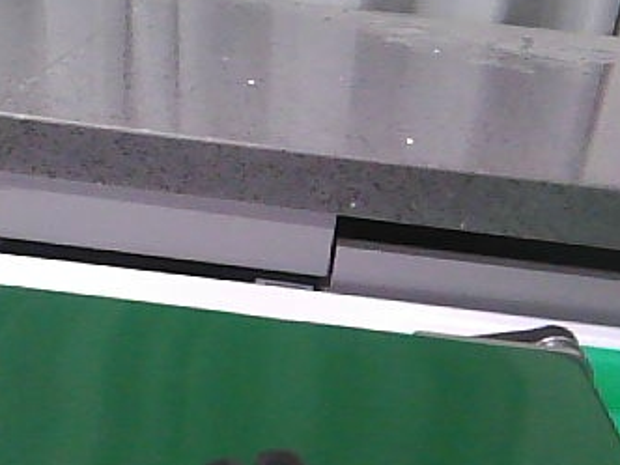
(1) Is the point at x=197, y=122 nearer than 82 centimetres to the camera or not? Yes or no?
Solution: Yes
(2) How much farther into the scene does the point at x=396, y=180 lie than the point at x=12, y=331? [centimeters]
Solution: Something like 19.7 centimetres.
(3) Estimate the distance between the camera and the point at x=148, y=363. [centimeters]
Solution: Maybe 36.3 centimetres.
